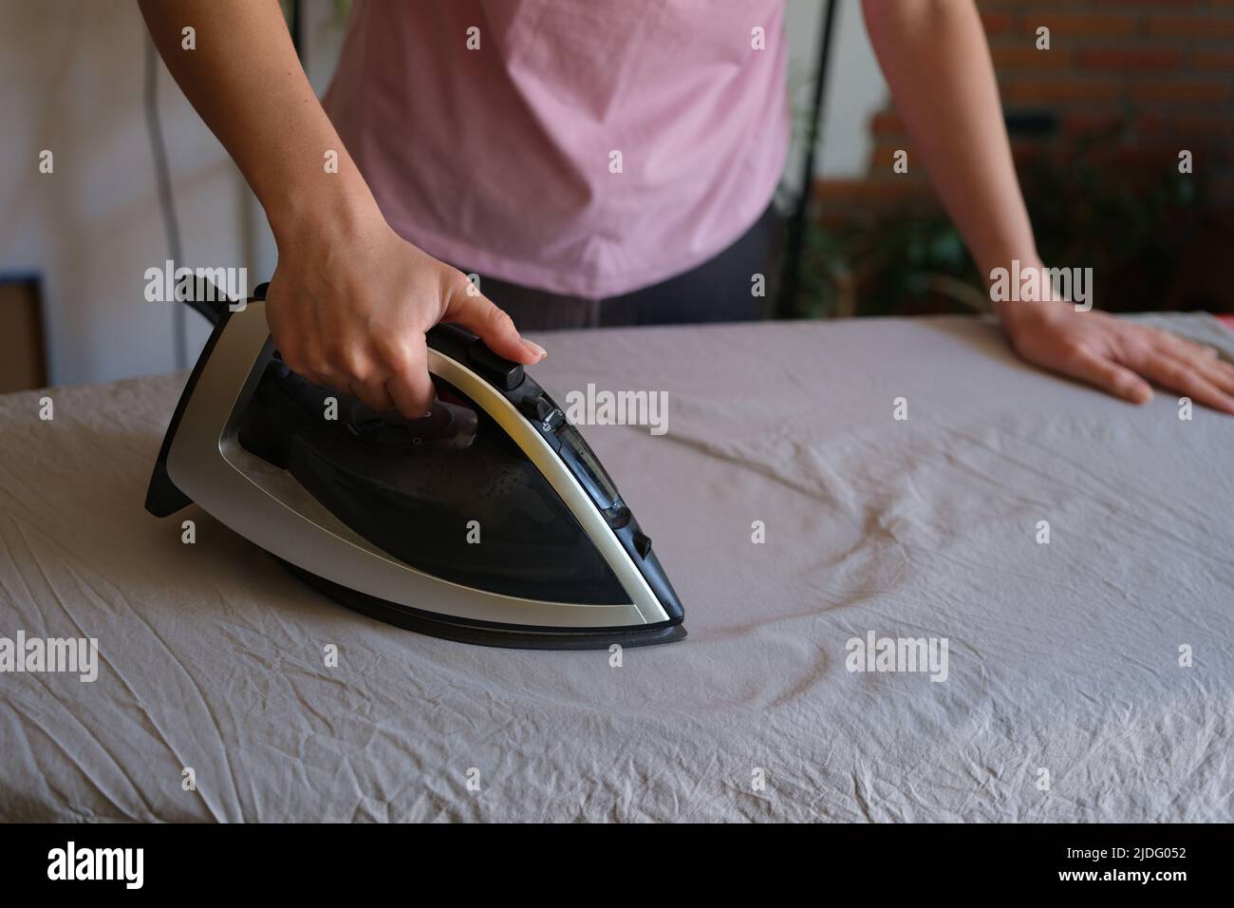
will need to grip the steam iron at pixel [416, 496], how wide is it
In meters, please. about 0.144 m
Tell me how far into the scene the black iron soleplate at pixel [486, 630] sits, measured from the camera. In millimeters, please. about 856 mm
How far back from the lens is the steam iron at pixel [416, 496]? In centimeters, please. about 86.7 cm
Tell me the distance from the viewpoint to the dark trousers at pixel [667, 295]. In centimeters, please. about 126.0 cm
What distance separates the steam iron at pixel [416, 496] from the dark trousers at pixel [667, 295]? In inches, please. about 17.2 in
